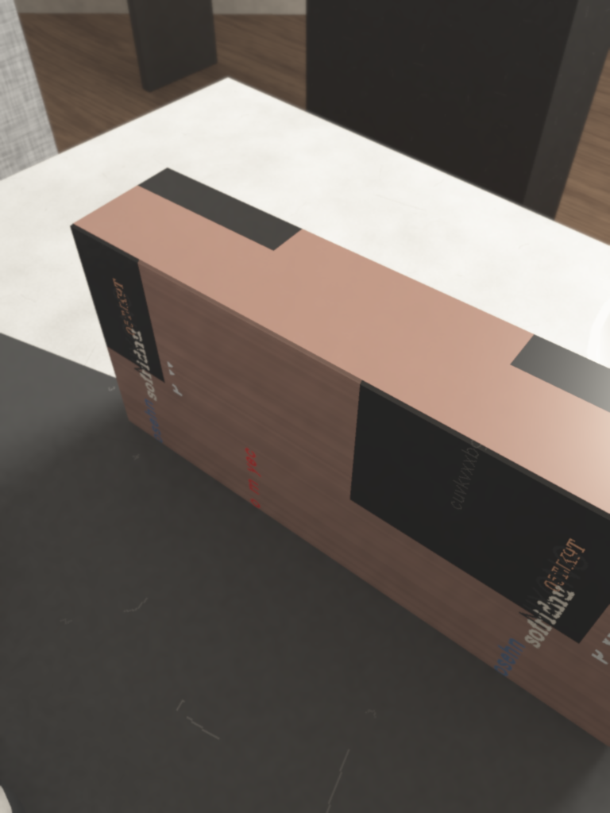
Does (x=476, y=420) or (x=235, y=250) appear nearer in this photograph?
(x=476, y=420)

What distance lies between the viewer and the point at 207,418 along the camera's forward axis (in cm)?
21.4

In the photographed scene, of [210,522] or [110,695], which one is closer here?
[110,695]

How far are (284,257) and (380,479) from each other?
0.063 metres

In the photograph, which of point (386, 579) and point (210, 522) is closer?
point (386, 579)

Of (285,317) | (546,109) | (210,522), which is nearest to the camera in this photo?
(285,317)

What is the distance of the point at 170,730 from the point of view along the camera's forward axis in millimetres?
188

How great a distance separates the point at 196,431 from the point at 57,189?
0.206m

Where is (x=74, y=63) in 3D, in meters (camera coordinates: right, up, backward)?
(-0.756, 1.125, -2.263)

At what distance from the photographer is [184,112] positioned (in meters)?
0.417

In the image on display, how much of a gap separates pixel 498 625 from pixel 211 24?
2367 mm

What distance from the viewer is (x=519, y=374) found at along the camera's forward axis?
0.155m

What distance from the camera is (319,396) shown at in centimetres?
16.8

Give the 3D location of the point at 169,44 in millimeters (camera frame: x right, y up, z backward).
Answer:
(-409, 1094, -2084)

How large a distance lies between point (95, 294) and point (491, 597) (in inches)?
5.61

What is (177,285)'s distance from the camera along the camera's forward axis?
0.177 m

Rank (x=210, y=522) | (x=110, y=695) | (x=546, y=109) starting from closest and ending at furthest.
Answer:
(x=110, y=695) → (x=210, y=522) → (x=546, y=109)

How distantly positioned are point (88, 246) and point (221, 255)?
0.040 m

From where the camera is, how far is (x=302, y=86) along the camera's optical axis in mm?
2151

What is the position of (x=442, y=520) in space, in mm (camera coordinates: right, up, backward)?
(33, -28, -168)

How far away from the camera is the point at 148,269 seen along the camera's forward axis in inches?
7.14

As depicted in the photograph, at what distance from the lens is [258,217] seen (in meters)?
0.195

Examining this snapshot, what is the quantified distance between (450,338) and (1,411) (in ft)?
0.593
